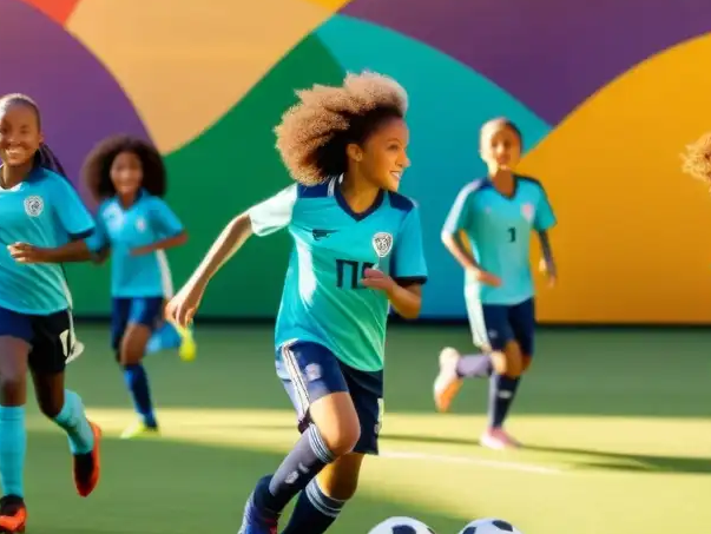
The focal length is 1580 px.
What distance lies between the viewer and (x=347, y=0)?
16514 millimetres

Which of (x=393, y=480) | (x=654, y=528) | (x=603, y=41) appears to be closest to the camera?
(x=654, y=528)

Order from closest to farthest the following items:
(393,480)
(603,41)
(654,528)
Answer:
(654,528) < (393,480) < (603,41)

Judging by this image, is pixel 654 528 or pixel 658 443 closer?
pixel 654 528

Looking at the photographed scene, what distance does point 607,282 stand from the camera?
16475 mm

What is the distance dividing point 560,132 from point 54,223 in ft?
32.8

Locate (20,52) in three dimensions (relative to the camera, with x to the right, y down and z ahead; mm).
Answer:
(-3595, -2309, 17217)

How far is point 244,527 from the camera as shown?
17.7 feet

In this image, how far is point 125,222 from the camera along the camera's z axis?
10262mm

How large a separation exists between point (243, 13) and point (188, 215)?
87.6 inches

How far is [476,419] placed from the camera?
34.6 feet

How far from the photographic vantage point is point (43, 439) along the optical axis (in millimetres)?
9602

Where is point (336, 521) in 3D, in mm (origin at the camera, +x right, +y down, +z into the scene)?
(-83, 1130, 7008)

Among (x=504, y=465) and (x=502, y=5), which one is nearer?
(x=504, y=465)

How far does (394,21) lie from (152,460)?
339 inches

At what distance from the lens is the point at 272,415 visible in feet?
35.0

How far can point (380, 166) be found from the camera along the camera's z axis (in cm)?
533

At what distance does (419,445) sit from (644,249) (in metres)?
7.68

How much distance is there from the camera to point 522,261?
9448mm

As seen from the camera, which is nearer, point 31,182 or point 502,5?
point 31,182

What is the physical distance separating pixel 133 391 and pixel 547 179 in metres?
7.48

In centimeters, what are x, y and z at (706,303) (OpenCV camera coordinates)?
(370, 38, 1639)

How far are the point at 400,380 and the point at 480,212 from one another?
3343 mm
